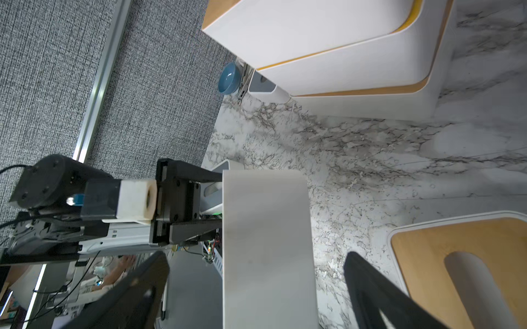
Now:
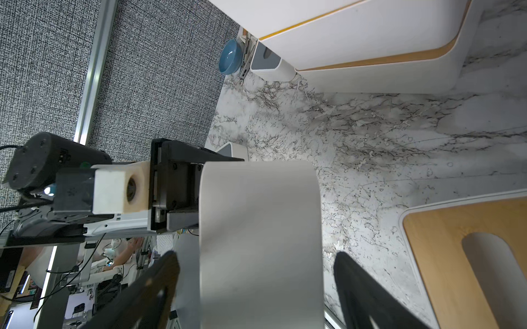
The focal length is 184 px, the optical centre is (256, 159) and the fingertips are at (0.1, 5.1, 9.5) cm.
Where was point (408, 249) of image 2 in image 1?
[396, 268]
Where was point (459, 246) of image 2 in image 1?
[442, 265]
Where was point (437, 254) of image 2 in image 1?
[423, 272]
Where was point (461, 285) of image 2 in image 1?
[446, 302]
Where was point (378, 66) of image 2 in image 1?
[362, 96]
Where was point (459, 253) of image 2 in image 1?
[442, 271]
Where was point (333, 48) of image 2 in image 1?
[322, 80]
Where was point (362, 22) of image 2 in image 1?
[345, 62]
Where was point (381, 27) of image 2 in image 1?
[362, 67]
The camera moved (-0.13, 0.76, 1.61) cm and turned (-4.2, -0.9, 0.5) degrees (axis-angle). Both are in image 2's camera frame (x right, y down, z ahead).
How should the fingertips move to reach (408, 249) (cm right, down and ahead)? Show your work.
In image 1: (396, 268)
Lens distortion: small
With the camera's turn undone = (396, 268) rotated by (4.2, 0.9, -0.5) degrees = (396, 250)
Parallax in x = 396 - 408 = -12 px
Pixels from centre = 396 - 256 = 140 px
Depth = (focal length · move right - pixels from centre · move ahead) / parallax = (184 · (-0.13) - 140 · 1.61) / (-12) = (-23.92 - 225.4) / (-12) = -249.32 / (-12) = 20.8 cm
Right of the camera ≈ 17.1 cm
Down from the camera ≈ 9.5 cm
From the fingertips = (right, down, depth) - fingertips = (17.1, 9.5, 20.8) - (0.1, 5.1, 9.5) = (17.0, 4.4, 11.3) cm
If I closed now, would that point be between the fingertips? no
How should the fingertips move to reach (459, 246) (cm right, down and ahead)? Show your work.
In image 1: (442, 265)
Lens distortion: small
With the camera's turn undone = (442, 265) rotated by (4.2, 0.9, -0.5) degrees = (441, 248)
Parallax in x = 441 - 459 = -18 px
Pixels from centre = 441 - 256 = 185 px
Depth = (focal length · move right - pixels from centre · move ahead) / parallax = (184 · (-0.13) - 185 · 1.61) / (-18) = (-23.92 - 297.85) / (-18) = -321.77 / (-18) = 17.9 cm
Right of the camera ≈ 19.7 cm
Down from the camera ≈ 7.9 cm
From the fingertips = (right, down, depth) - fingertips = (19.7, 7.9, 17.9) - (0.1, 5.1, 9.5) = (19.6, 2.8, 8.4) cm
If I closed now, would that point be between the fingertips? no
